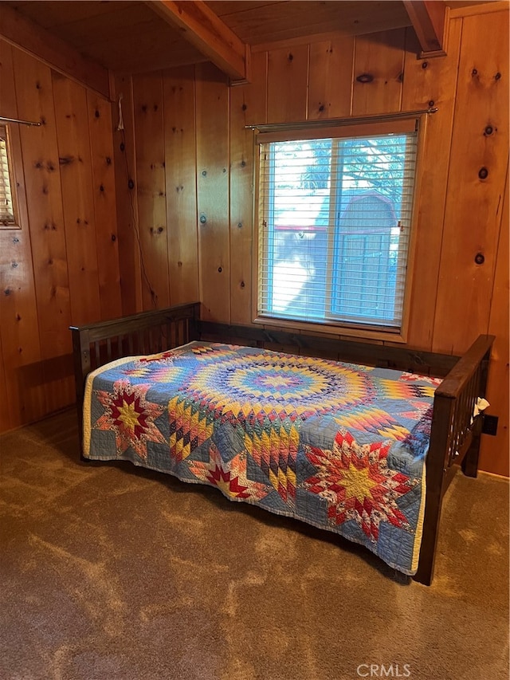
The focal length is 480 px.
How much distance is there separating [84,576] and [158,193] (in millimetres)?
2361

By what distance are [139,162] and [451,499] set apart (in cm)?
276

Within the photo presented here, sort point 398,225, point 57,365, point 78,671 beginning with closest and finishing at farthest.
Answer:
point 78,671, point 398,225, point 57,365

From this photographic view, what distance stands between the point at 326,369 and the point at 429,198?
101 centimetres

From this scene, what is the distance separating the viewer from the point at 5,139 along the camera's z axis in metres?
2.67

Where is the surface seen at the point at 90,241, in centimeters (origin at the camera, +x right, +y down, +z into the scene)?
(-113, -68, 328)

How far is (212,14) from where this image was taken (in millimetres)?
2385

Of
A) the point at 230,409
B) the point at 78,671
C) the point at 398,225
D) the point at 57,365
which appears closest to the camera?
the point at 78,671

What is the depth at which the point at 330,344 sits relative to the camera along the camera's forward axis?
2.77 meters

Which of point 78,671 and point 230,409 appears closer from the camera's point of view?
point 78,671

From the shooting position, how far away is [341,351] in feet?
8.97

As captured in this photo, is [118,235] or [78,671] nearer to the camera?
[78,671]

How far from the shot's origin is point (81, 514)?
2.09 metres

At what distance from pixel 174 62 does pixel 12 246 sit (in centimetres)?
148

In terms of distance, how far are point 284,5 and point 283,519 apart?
7.81ft

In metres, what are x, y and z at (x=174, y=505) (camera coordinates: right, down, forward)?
(-0.36, 0.75, 2.16)

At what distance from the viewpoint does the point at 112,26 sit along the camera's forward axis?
263 centimetres

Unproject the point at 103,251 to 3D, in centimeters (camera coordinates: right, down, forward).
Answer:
(-107, -62, 337)

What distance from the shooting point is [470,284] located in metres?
2.36

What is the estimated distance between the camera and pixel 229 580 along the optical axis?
5.62 feet

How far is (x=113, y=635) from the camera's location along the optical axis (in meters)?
1.48

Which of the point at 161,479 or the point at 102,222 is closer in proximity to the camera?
the point at 161,479

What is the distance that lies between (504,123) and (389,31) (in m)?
0.73
